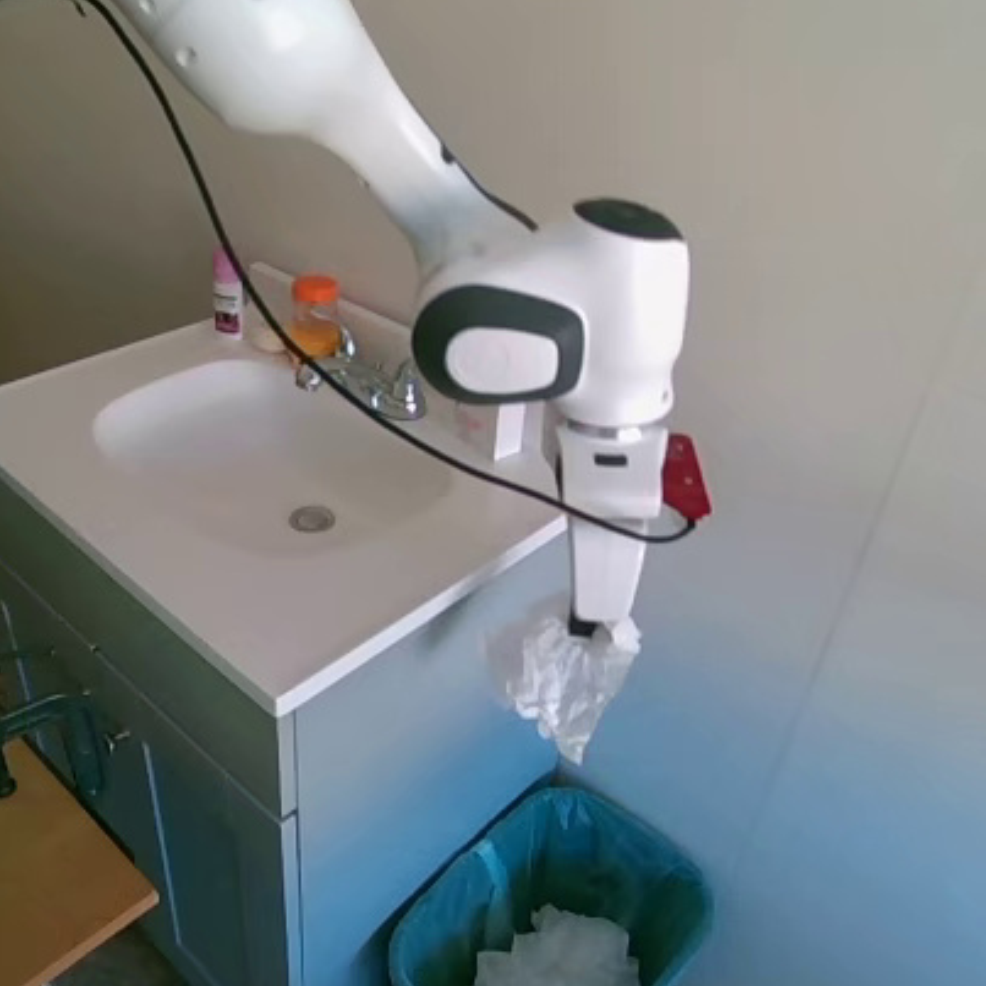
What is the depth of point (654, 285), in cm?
58.3
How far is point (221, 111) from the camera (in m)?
0.548
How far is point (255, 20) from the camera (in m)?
0.503
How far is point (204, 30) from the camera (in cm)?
50.6
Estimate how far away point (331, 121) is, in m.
0.597
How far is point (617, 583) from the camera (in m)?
0.634
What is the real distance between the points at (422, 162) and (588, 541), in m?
0.281
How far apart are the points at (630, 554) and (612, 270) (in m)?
0.181
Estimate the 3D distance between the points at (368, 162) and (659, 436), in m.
0.271
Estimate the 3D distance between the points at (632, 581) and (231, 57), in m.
0.398
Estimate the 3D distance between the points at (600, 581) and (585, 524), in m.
0.040
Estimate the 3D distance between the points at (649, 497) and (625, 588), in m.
0.065
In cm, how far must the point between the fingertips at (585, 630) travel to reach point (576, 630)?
1.3
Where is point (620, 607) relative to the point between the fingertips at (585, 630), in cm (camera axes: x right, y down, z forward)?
-0.6, -3.5, -14.4
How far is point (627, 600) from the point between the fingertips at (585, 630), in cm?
15.3
